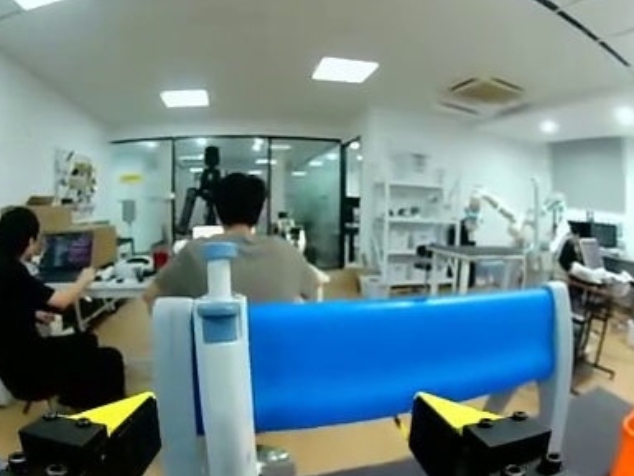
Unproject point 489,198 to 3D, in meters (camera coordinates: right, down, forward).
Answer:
(1.371, -0.334, 2.530)

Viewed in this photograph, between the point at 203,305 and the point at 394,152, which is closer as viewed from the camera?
the point at 203,305

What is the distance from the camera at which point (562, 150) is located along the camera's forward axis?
4.75 metres

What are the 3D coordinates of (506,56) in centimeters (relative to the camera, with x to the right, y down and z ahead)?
(181.7, -174.2, 264.5)

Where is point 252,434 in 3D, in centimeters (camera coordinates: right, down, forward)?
(-2.8, 8.9, 14.0)

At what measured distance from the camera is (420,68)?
327.7cm

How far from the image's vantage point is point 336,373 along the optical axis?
0.18 m

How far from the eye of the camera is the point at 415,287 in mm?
4607

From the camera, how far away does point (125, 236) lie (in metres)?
4.89

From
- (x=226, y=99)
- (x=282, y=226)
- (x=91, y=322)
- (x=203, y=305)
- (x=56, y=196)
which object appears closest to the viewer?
(x=203, y=305)

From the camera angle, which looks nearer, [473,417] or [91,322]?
[473,417]

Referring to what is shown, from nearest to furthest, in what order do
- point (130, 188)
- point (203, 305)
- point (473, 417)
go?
point (473, 417) → point (203, 305) → point (130, 188)

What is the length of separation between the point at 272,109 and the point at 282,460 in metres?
4.71

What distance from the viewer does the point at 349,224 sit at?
5920 millimetres

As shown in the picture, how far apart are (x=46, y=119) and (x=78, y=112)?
0.85m

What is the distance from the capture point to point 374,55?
3095 mm

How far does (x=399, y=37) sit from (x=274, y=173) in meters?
3.41

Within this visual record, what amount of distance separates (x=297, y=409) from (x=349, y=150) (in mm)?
5858

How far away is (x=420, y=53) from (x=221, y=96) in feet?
8.60

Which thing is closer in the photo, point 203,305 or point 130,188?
point 203,305

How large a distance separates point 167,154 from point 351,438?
5.15 meters

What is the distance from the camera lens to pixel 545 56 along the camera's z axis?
2414 mm

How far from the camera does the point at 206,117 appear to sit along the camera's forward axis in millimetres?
5202
